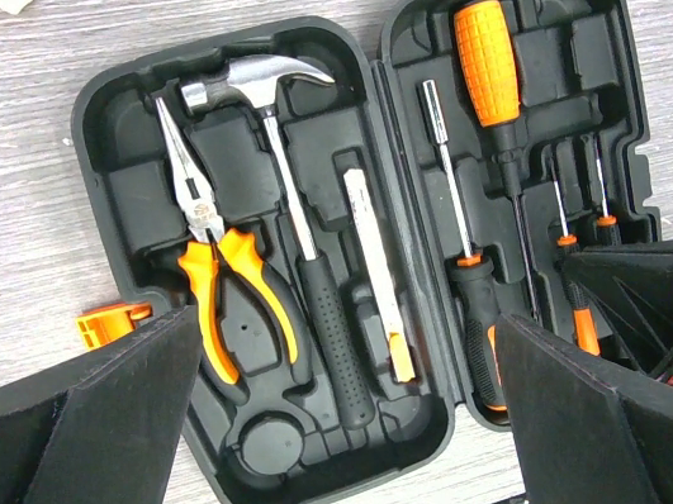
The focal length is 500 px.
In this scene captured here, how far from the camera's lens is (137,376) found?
0.106 metres

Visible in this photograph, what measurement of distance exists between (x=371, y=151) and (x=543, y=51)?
11.7 cm

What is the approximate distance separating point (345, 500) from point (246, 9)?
0.985 ft

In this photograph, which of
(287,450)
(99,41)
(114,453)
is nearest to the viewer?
(114,453)

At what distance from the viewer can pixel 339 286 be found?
0.922 ft

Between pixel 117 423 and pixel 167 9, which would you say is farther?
pixel 167 9

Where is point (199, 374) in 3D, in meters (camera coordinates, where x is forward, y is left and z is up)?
(0.265, 0.073, -0.065)

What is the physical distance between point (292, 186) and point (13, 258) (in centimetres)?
14.9

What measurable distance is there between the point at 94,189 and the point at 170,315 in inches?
5.12

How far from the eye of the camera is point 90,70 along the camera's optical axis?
253 millimetres

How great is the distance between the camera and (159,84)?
0.246m

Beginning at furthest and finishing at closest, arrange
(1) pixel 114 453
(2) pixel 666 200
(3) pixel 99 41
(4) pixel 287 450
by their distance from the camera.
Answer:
(2) pixel 666 200, (4) pixel 287 450, (3) pixel 99 41, (1) pixel 114 453

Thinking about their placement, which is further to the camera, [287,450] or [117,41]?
[287,450]

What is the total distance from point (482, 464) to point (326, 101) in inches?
10.25

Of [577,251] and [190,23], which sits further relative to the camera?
[577,251]

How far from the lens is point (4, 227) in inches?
10.10

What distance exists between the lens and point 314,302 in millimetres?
272

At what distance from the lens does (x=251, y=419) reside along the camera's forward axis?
0.919ft

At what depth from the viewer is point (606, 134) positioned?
291 millimetres

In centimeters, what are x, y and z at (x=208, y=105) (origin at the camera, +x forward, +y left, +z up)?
(24.5, 6.2, 7.1)

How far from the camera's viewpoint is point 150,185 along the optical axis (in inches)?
9.67

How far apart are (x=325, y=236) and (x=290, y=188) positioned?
0.038 metres

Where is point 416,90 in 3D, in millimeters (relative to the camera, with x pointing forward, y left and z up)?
(268, -43, 87)
